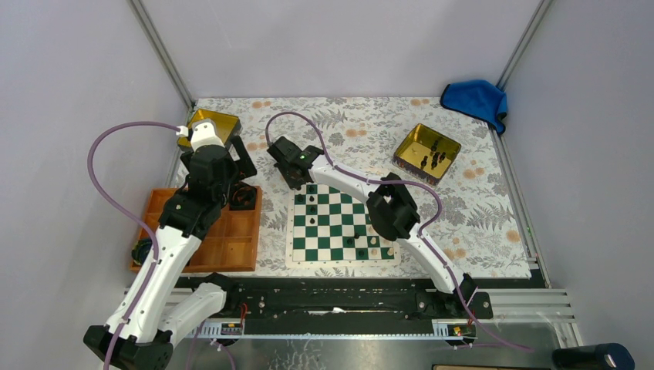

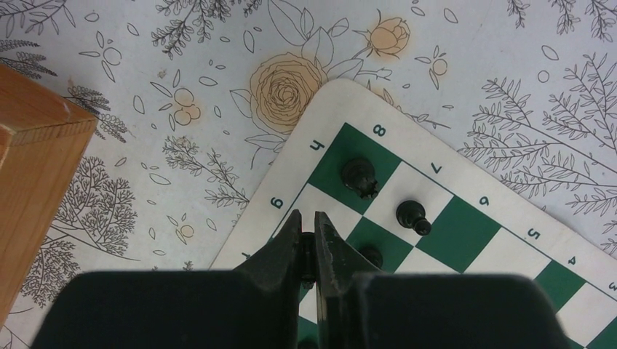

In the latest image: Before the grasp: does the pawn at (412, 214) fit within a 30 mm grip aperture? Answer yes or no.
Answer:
Yes
